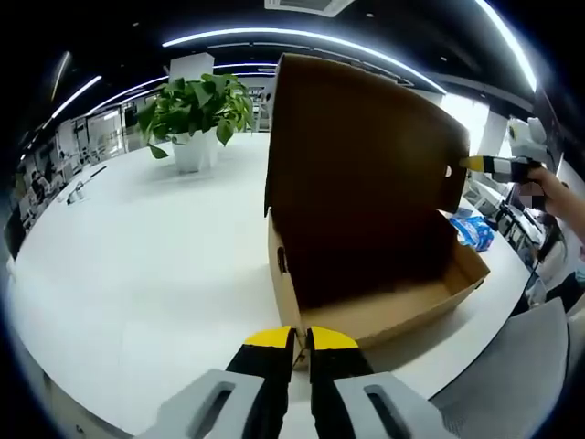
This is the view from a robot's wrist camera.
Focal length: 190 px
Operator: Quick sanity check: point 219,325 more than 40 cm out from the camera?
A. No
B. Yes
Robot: A
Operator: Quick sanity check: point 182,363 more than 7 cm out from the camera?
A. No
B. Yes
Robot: B
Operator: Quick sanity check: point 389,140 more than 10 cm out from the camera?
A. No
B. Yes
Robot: B
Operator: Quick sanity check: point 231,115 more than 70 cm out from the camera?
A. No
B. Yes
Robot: A
